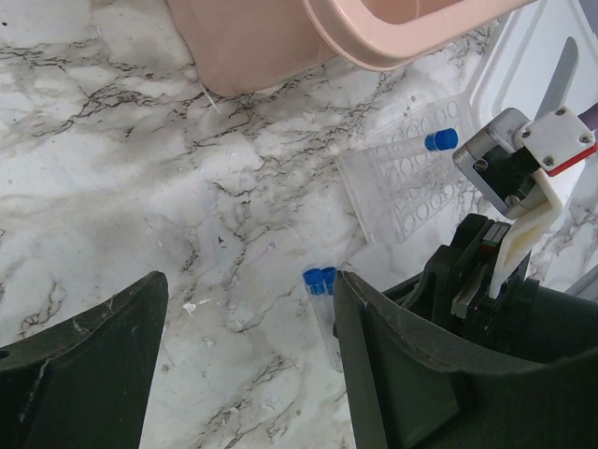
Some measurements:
Input: How far does the spot at pixel 483,276 lie from the point of view of this shot? Use inches. Digits only.
Output: 8.0
Input: How far does the spot at pixel 275,429 lie from the point of view of this shot? Use inches. Digits only.
Output: 11.1
Input: How far does the spot at pixel 390,131 lie from the point of view of this shot? Use inches. Digits only.
Output: 13.7
Input: How far does the spot at pixel 4,87 lie from the point of view of this shot? Use inches. Digits only.
Output: 7.5
Input: How far does the spot at pixel 285,327 lie from the point of view of this shot? Use inches. Digits only.
Output: 11.3
Input: How far does the spot at pixel 120,20 lie from the point of view of this shot? Use inches. Digits only.
Output: 8.8
